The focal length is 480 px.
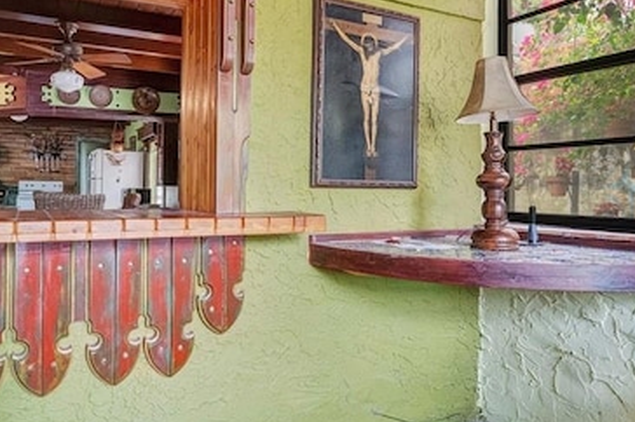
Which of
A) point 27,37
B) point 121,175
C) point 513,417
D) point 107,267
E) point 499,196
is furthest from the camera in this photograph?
point 121,175

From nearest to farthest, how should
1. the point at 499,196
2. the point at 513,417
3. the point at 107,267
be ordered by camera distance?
the point at 107,267, the point at 499,196, the point at 513,417

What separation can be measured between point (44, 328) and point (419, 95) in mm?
1677

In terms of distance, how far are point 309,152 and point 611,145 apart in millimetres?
1171

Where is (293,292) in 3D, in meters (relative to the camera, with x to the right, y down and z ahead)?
(-0.10, 0.31, 1.81)

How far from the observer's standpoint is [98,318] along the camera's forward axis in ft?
4.72

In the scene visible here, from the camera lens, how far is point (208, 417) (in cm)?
165

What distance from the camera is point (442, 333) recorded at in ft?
7.19

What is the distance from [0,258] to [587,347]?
2052 mm

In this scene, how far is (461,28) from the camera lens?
86.4 inches

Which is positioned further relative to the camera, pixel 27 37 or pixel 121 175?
pixel 121 175

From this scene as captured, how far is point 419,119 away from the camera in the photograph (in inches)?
82.1

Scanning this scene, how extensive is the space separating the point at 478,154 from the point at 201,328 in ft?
4.80

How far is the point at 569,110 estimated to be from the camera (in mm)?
2119

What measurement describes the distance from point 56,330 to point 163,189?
4.94ft

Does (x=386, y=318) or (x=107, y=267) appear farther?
(x=386, y=318)

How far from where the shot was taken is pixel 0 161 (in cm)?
585

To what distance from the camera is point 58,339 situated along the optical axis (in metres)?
1.38

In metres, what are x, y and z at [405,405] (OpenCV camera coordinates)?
(0.36, 0.83, 2.10)

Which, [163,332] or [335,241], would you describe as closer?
[163,332]

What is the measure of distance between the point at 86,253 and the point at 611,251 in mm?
1753

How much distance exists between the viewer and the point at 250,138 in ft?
5.52

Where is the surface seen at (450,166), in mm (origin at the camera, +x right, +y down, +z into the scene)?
(576, -201, 2196)
